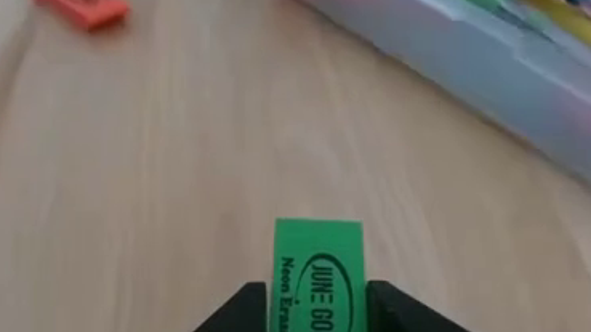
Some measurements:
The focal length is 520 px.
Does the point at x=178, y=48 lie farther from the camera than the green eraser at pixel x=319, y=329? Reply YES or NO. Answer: YES
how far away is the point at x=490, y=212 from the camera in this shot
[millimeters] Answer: Approximately 173 millimeters.
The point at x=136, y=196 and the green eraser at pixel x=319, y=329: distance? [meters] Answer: Around 0.082 meters, point to point.
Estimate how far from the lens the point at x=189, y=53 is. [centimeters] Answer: 21.1 centimeters from the camera.
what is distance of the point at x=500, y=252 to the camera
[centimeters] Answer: It's 16.1 centimeters away.
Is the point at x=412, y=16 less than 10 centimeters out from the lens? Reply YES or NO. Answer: NO
